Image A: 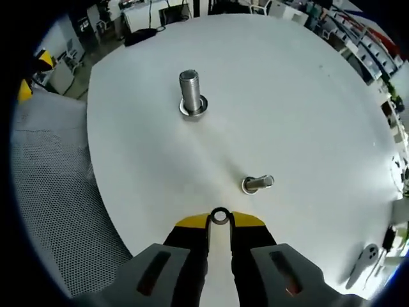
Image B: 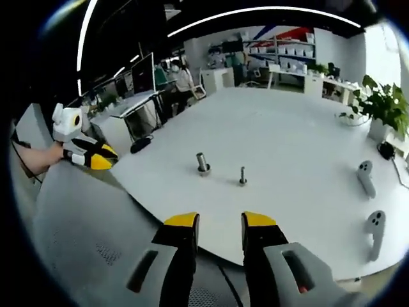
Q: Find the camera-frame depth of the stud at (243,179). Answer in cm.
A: I'd say 31.3cm.
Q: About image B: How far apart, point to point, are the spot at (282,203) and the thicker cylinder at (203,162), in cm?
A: It comes to 22.3cm.
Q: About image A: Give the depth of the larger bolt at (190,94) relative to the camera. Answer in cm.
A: I'd estimate 13.0cm.
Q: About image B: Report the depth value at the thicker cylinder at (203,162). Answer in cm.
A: Estimated at 35.3cm.
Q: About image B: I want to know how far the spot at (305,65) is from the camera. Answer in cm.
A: Close to 200.3cm.
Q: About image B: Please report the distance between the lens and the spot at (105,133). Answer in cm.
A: Approximately 163.6cm.
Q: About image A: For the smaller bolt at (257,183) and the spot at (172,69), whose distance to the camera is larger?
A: The spot at (172,69).
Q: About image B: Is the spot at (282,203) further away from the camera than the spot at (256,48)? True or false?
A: false
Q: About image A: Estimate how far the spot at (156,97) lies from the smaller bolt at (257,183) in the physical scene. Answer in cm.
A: 18.5cm
